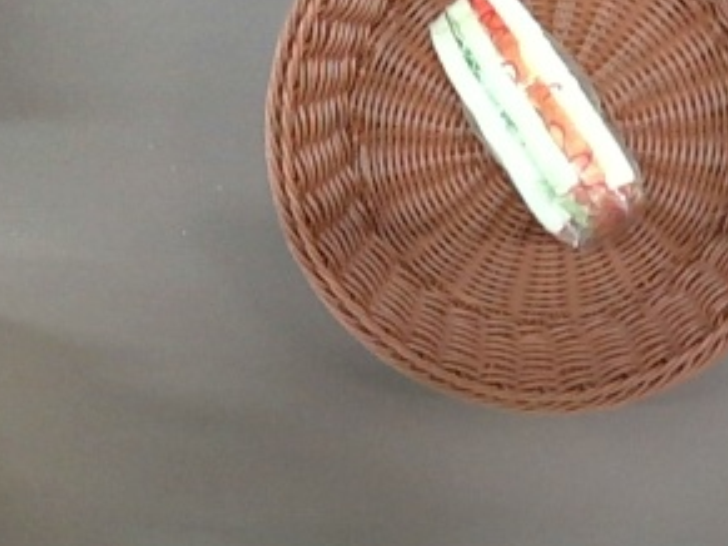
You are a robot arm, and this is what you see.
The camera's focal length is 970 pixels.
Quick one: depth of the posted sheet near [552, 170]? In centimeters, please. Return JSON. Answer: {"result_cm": null}
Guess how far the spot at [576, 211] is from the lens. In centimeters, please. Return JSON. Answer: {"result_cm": 42.3}
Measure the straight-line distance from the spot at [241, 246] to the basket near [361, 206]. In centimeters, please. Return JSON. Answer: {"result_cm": 8.3}
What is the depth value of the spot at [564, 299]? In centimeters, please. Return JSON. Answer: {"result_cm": 55.6}
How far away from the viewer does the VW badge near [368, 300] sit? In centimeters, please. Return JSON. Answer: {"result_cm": null}
